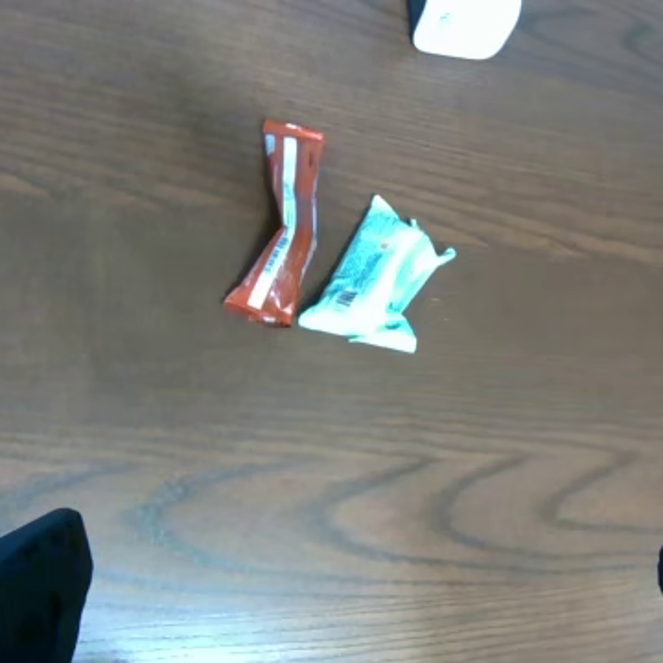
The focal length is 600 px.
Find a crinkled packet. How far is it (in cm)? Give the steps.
Position in the image: (389, 266)
Edges: (353, 341), (421, 231)
Size in the image = sqrt((421 - 353)^2 + (341 - 231)^2) = 129 px
Actual size ≈ 10.2 cm
Depth = focal length * actual size / size in the image = 600 * 10.2 / 129 = 47.4 cm
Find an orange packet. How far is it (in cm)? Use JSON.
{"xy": [266, 297], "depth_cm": 43.1}
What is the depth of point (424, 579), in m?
0.440
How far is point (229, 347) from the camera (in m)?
0.432
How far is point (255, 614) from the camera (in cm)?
39.9
